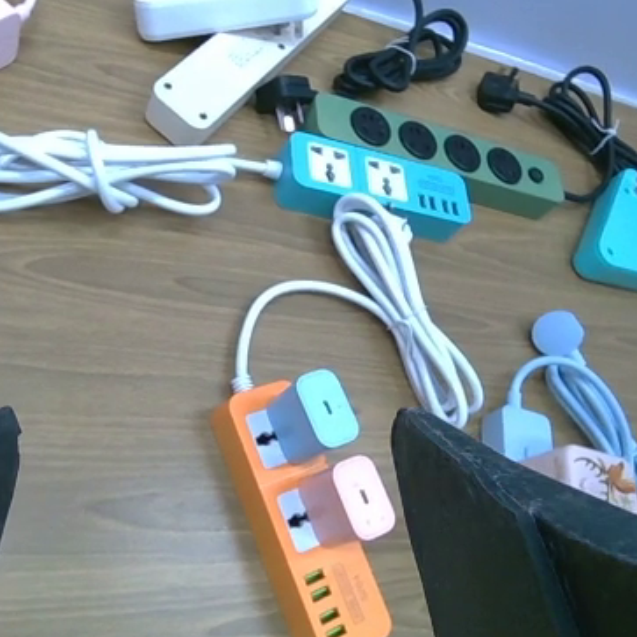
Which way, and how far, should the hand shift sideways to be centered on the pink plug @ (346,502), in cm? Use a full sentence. Centering the tool tip on the pink plug @ (346,502) calls for a sideways translation of 6.5 centimetres to the right.
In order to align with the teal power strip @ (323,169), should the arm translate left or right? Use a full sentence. The teal power strip @ (323,169) is positioned to the gripper's right.
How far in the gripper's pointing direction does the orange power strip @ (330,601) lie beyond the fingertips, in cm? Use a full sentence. Projected onto the approach axis, the distance from the fingertips to the orange power strip @ (330,601) comes to 4.7 centimetres.
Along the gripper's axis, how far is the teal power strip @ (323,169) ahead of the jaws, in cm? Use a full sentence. The forward distance from the fingertips along the gripper's axis to the teal power strip @ (323,169) is 33.2 centimetres.
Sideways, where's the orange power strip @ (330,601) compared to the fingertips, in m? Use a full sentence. Relative to the jaws, the side-to-side position of the orange power strip @ (330,601) is 0.060 metres to the right.
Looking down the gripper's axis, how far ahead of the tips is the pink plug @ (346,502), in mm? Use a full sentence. Looking down the gripper's axis, the fingertips are behind the pink plug @ (346,502) by 80 millimetres.
